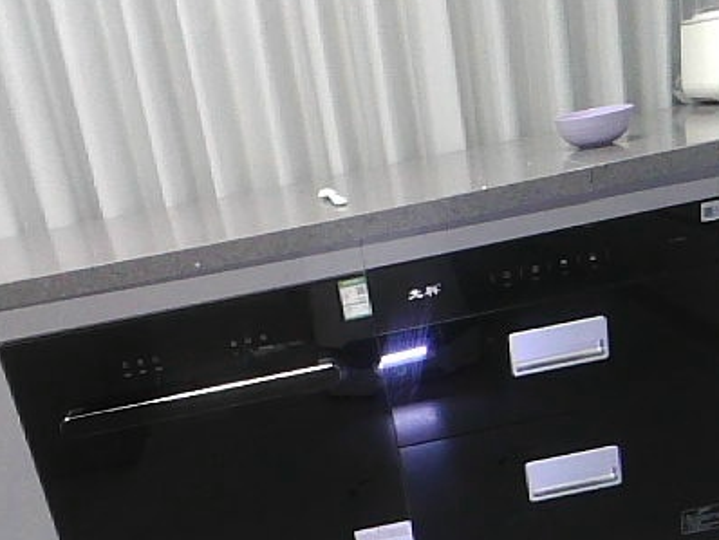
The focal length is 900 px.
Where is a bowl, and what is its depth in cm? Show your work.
Location: (607, 130)
Opposite edges: (558, 133), (627, 121)
Apparent span = √((627 − 558)² + (133 − 121)²) = 70 px
Physical span ≈ 11.9 cm
Depth = focal length × physical span / apparent span = 900 × 11.9 / 70 = 153.0 cm
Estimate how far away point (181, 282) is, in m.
1.39
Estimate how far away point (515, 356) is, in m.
1.49
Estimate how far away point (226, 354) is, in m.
1.43
